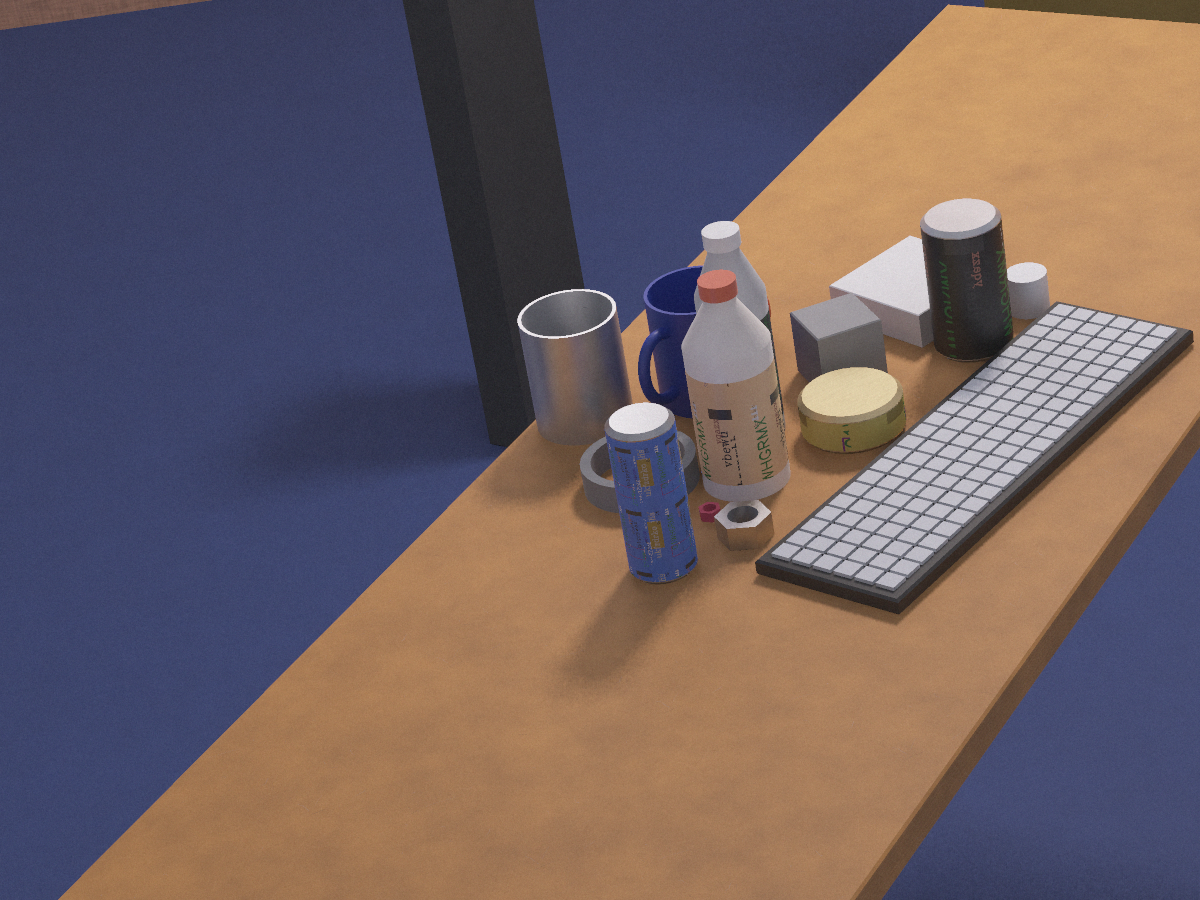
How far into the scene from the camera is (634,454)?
2.48 meters

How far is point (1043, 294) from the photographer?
2.80 meters

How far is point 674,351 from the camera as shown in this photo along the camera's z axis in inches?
107.07

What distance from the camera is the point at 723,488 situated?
8.609ft

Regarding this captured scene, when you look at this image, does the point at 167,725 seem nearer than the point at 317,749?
No

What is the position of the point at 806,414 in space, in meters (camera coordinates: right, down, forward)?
(0.164, -0.028, 2.663)

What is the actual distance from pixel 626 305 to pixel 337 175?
0.72m

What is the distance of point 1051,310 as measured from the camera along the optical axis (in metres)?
2.78

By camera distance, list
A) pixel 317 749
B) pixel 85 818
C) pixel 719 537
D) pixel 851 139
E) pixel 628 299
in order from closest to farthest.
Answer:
pixel 317 749, pixel 719 537, pixel 851 139, pixel 85 818, pixel 628 299

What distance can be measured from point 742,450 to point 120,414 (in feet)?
7.27

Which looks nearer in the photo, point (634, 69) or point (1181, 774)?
point (1181, 774)

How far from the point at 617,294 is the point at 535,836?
2508mm

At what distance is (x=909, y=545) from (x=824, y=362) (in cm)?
26.8

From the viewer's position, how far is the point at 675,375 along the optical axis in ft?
8.97

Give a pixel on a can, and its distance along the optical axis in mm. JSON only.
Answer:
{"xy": [851, 410], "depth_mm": 2650}

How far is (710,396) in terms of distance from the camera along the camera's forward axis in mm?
2581

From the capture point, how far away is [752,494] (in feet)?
8.60

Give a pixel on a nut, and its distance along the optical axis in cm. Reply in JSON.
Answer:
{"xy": [744, 525], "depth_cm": 255.6}

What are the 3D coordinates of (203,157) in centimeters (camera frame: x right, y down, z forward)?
(-63.7, -47.0, 537.5)
